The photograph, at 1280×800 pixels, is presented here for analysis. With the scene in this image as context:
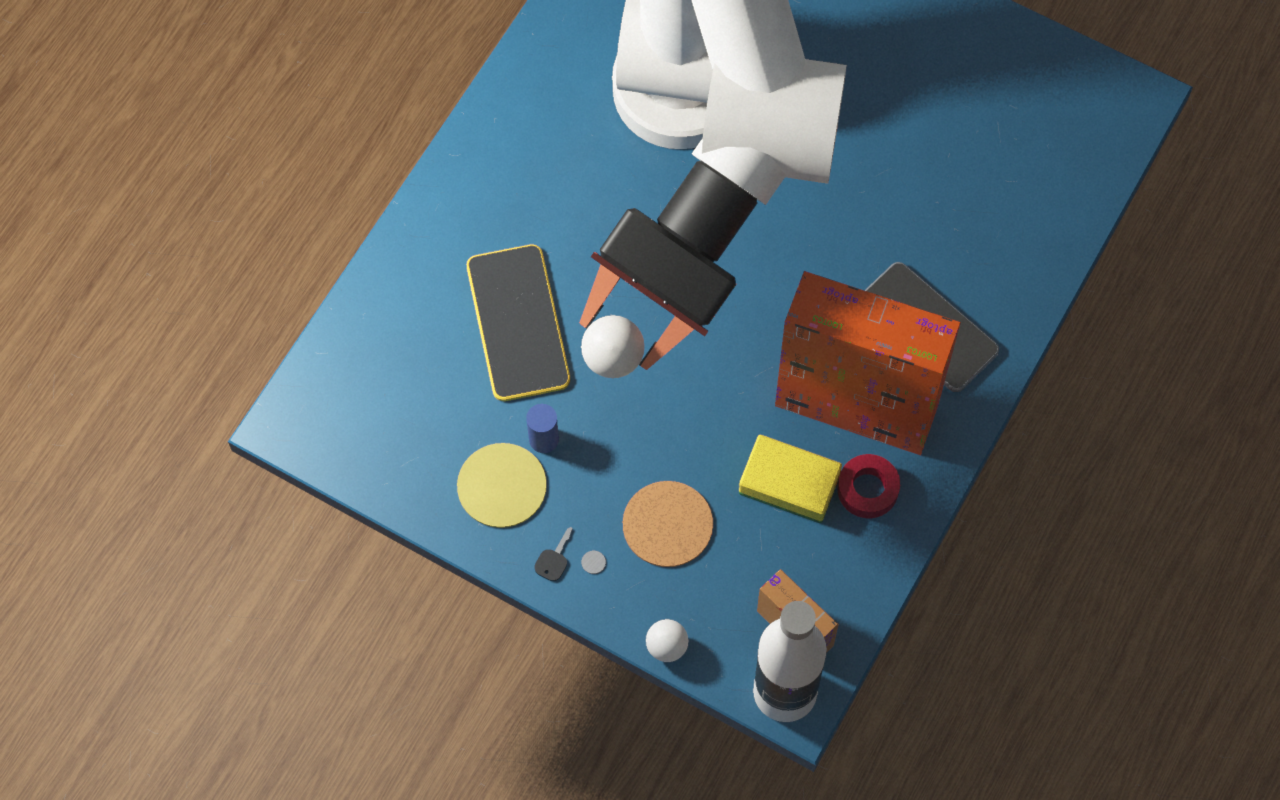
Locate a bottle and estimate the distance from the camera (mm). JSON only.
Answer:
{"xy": [790, 664], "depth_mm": 2240}

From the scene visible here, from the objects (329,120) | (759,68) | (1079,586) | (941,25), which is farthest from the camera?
(329,120)

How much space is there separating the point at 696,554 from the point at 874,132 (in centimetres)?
49.6

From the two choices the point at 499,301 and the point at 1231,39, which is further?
the point at 1231,39

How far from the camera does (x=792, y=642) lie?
2203 mm

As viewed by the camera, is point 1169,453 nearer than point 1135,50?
Yes

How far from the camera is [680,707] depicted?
9.886 feet

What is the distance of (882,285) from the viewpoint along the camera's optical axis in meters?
2.55

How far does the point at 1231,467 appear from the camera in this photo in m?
3.12

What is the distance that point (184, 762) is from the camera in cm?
299.1

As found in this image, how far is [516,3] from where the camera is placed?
11.088ft

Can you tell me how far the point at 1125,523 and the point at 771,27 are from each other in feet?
3.65

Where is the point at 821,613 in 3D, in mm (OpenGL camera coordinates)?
(168, -197, -2353)

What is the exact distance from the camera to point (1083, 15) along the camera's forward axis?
132.60 inches

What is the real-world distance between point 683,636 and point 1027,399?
3.018 feet

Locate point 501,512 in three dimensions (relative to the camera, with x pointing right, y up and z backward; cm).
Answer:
(-13.4, -10.9, -246.2)

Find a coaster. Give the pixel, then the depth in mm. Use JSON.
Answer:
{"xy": [501, 485], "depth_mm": 2473}

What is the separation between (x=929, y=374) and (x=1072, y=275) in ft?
1.06

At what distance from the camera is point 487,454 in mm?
2485
